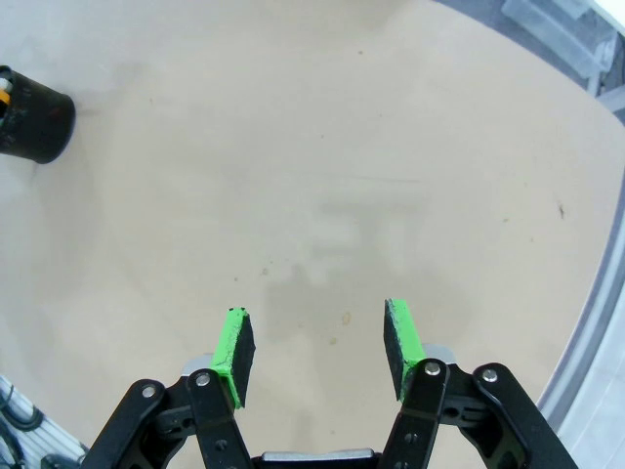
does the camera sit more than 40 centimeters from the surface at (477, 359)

Nope

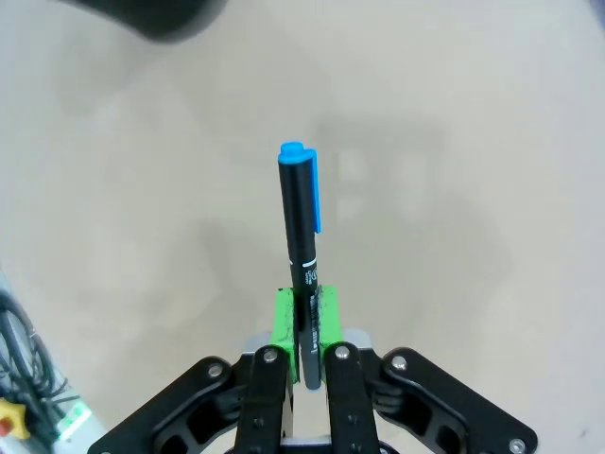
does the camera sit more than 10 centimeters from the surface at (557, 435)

Yep

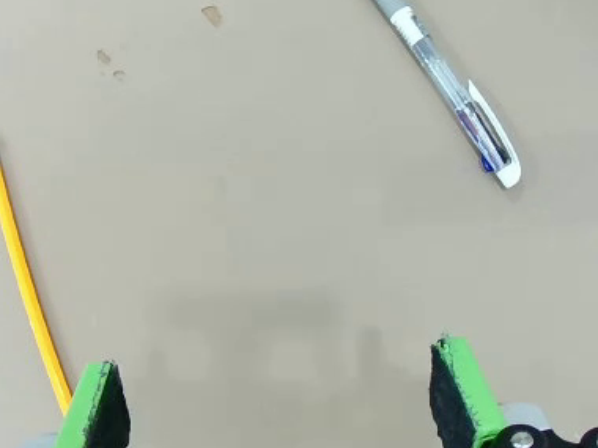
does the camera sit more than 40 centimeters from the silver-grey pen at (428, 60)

Nope

